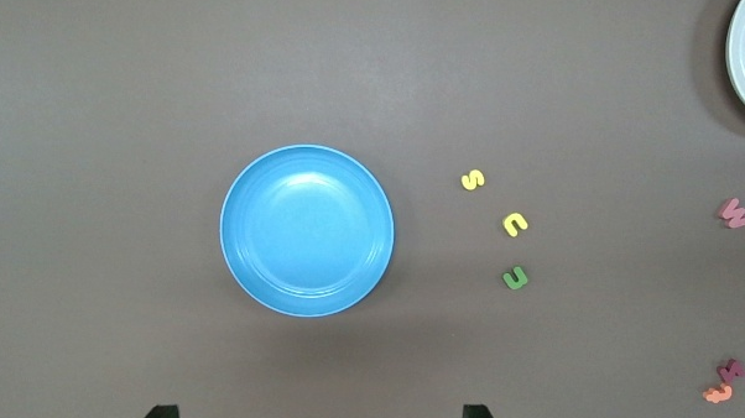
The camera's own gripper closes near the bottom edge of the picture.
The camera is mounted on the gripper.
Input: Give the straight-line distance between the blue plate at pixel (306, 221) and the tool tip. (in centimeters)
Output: about 40.8 cm
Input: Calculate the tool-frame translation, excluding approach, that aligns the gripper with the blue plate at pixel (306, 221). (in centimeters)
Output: 4.5 cm to the left, 4.1 cm up
